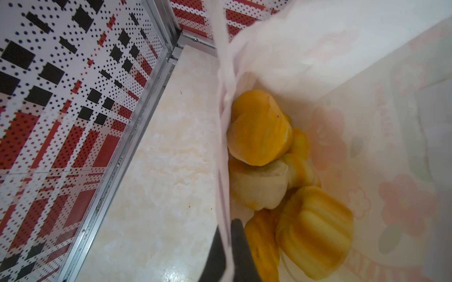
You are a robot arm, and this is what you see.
> how much up/down does the arm need to go, in the tool frame, to face the paper bag at (x=342, y=61) straight on
Report lengths in inches.
3.3 in up
> Distance the end effector must still advance to come level with the paper bag at (x=342, y=61)? Report lengths in inches.
2.6 in
> need to line the fingers up with the paper bag at (x=342, y=61), which way, left or right?
Right
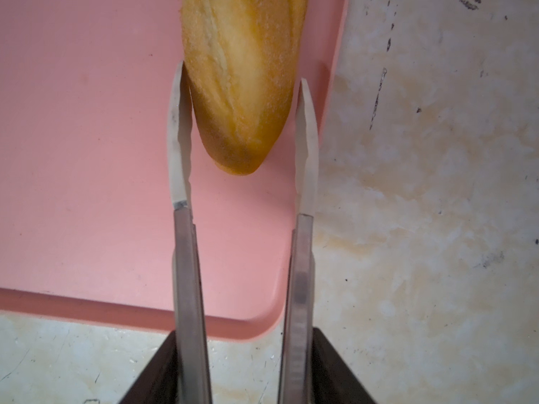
> how much up/down does the arm need to go, in the tool frame, to face the tray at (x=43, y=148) straight on
Report lengths in inches.
1.9 in up
> Distance the end effector must still advance to come level with the tray? Report lengths in inches.
4.0 in
> need to line the fingers up with the tray, which way, left or right?
Left
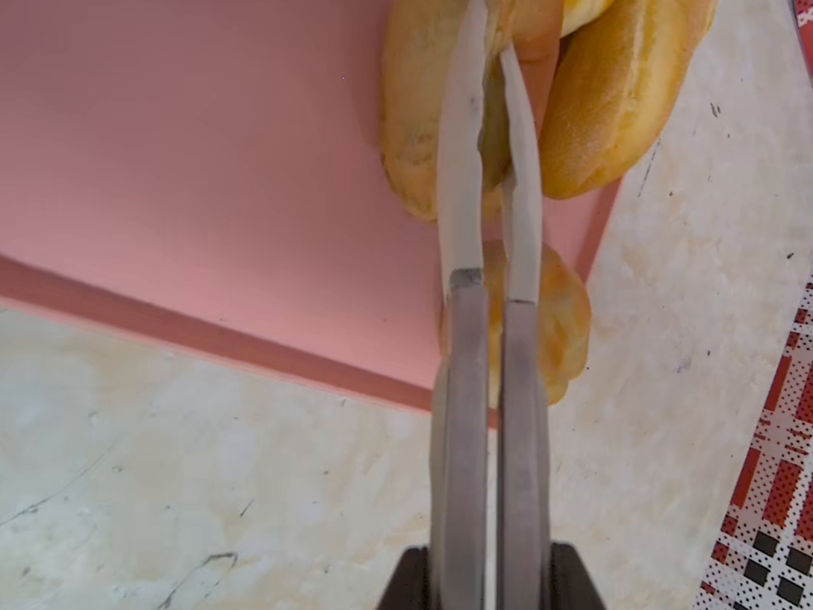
> how much up/down does the arm need to go, in the tool frame, to face the flat pink rectangular tray at (x=143, y=90) straight on
Report lengths in inches.
2.8 in up
> Distance the end effector must still advance to come level with the flat pink rectangular tray at (x=143, y=90)? Report lengths in inches.
4.1 in
> need to line the fingers up with the flat pink rectangular tray at (x=143, y=90), which way, left or right?
Left
